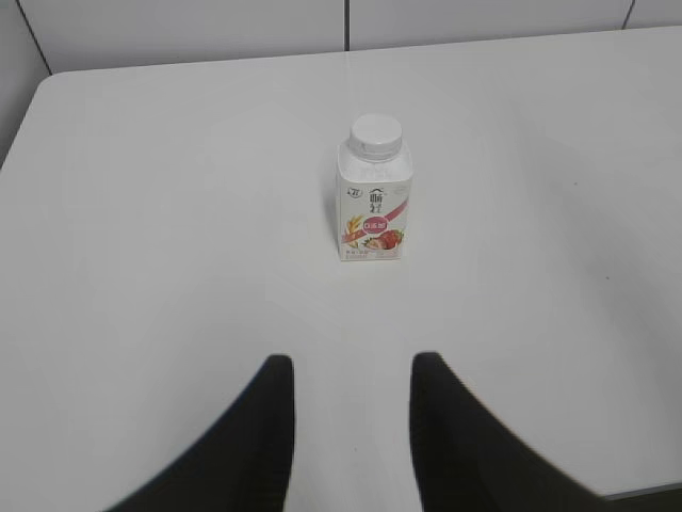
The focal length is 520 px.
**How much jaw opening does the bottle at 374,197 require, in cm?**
Probably around 5.4 cm.

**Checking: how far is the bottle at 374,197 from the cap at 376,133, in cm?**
4.8 cm or so.

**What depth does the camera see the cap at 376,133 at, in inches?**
Roughly 14.4 in.

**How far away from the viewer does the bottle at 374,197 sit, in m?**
Somewhere near 0.387 m.

